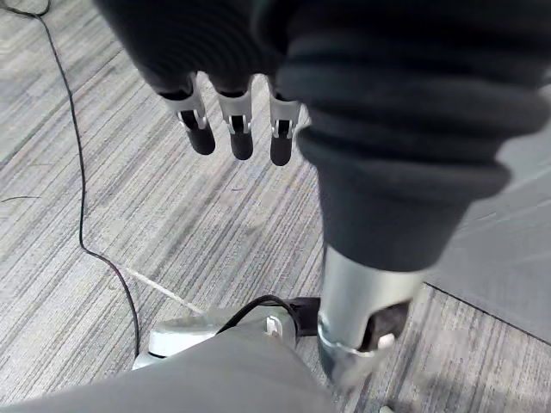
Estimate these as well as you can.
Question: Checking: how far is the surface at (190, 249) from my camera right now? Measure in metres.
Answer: 0.533

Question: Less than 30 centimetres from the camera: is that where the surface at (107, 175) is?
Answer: No

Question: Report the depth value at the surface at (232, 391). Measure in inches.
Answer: 4.8

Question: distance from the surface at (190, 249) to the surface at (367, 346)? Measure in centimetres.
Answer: 48.6

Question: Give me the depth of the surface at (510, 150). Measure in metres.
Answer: 0.236

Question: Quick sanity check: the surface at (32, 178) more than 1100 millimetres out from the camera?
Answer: No

